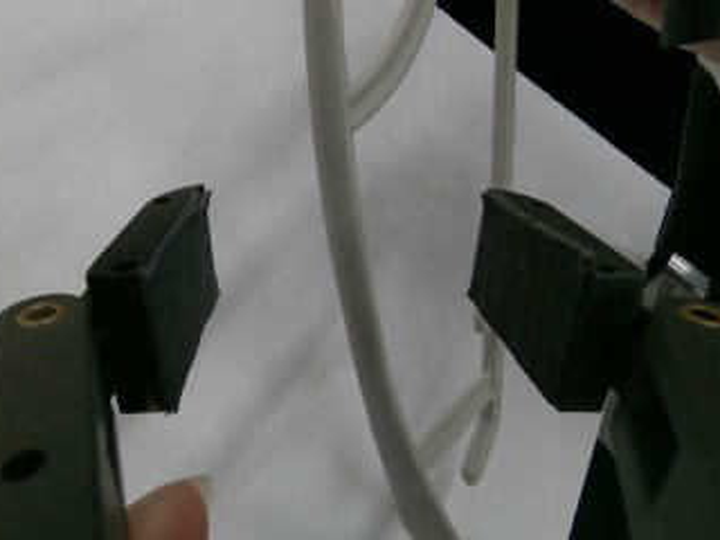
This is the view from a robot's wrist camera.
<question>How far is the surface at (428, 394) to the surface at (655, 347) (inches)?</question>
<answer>6.8</answer>
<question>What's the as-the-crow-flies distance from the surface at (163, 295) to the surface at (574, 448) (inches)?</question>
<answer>10.0</answer>
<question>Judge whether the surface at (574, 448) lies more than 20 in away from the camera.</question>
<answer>No.</answer>
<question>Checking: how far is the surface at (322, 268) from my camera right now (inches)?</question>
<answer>9.8</answer>
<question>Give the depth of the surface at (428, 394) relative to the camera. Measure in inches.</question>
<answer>9.5</answer>
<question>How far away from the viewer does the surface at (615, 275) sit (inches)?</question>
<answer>3.2</answer>
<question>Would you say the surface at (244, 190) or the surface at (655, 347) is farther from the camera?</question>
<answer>surface at (244, 190)</answer>
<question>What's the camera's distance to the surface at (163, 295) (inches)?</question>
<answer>3.1</answer>
